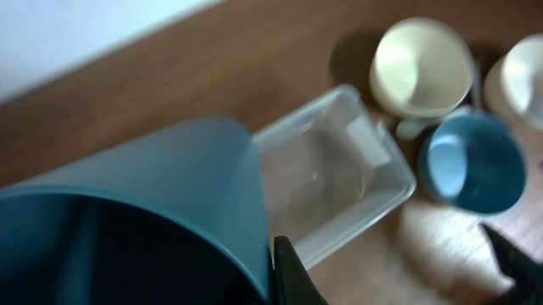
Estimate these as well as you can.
1. Compute the depth of the container at (x=338, y=174) in camera coordinates. I need it in cm. Leave out the unit.
48.3
2. From this photo, how wide is the blue cup at (x=472, y=166)? I need it in cm. Leave out the unit.
17.5
3. Give the depth of the blue cup at (x=472, y=166) relative to the camera. I need it in cm. Leave out the unit.
49.8
